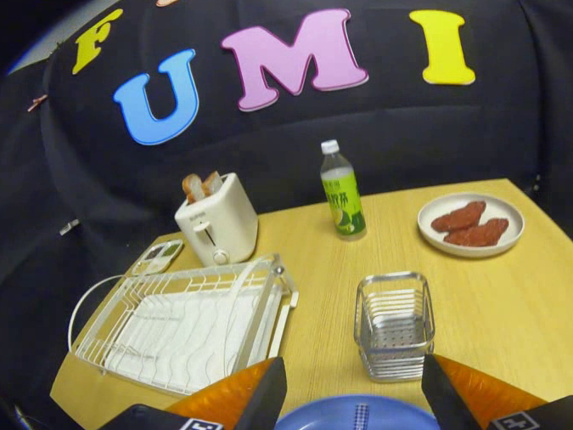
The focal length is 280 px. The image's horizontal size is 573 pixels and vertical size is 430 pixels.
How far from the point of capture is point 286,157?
775mm

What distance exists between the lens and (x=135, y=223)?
1.006 meters

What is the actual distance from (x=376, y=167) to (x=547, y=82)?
2.158 feet

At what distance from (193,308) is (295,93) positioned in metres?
0.631

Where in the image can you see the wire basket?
(394, 334)

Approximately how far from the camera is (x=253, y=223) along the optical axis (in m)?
0.685

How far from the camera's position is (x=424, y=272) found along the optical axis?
375mm

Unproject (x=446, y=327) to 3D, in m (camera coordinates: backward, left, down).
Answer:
(-0.270, -0.191, 0.156)

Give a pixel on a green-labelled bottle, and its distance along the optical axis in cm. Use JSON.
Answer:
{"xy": [342, 190], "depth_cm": 47.8}

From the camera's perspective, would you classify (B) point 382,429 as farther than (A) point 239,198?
No

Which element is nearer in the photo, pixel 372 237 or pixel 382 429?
pixel 382 429

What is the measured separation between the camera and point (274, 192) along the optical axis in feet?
2.735

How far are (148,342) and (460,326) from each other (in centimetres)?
53.4

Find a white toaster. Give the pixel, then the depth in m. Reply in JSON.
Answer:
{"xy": [218, 219], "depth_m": 0.542}

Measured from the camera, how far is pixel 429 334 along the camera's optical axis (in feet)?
0.662

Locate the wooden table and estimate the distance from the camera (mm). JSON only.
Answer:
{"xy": [527, 315], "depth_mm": 224}

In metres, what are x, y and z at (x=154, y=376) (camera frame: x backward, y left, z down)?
(-0.351, 0.245, 0.283)

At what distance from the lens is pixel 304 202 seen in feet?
2.737

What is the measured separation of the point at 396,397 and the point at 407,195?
532 mm

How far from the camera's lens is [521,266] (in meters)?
0.299

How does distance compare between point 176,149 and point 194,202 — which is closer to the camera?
point 194,202

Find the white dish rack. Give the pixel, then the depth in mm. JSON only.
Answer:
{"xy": [188, 324], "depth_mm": 451}
